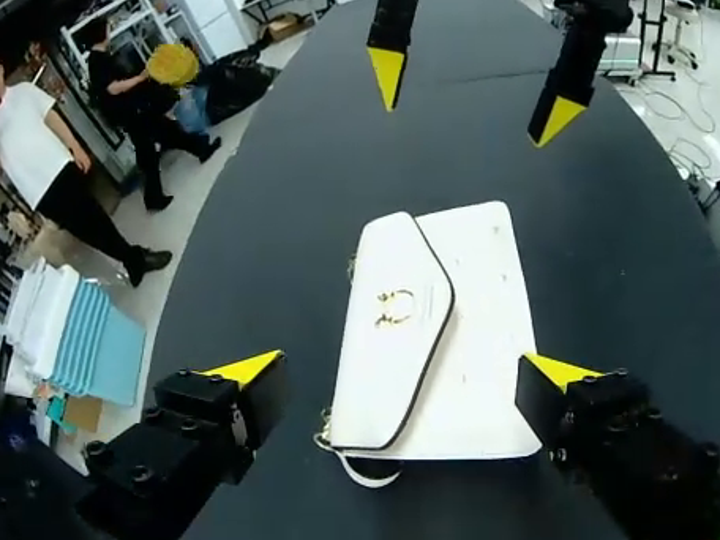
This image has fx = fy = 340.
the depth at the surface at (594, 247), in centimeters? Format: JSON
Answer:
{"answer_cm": 26.0}
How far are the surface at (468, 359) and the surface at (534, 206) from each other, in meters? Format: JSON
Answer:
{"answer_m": 0.198}
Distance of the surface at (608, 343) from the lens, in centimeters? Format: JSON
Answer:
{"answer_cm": 21.6}
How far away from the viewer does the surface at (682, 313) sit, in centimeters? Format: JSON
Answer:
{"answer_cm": 19.1}
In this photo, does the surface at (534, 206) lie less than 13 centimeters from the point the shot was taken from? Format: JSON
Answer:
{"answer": false}
